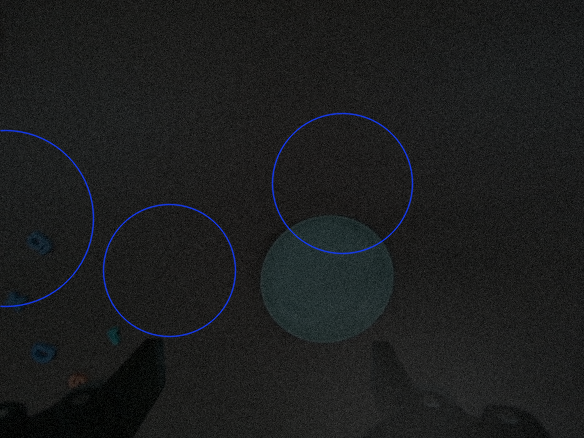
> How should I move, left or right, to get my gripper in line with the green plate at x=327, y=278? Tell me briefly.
From what I can see, right.
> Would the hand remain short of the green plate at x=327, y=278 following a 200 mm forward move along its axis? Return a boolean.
true
